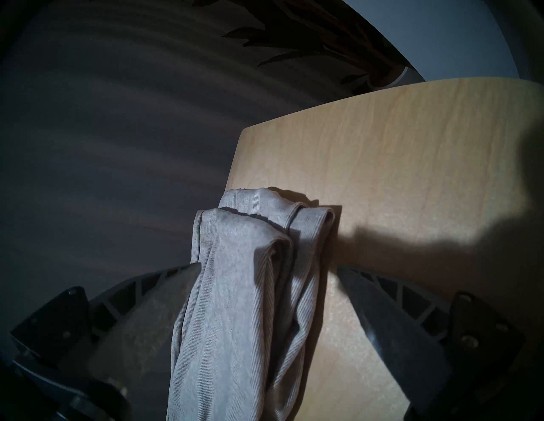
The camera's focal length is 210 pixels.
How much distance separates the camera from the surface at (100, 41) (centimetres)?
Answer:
Roughly 54.7 cm from the viewpoint.
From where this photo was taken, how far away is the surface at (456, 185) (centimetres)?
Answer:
The surface at (456, 185) sits about 7.7 cm away.
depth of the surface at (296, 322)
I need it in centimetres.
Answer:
Maybe 12.8 cm.
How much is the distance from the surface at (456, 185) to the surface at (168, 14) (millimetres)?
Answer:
Roughly 1013 mm in a straight line.
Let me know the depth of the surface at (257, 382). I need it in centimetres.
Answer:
I'd say 11.1 cm.
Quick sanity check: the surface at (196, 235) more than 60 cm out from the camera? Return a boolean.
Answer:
false
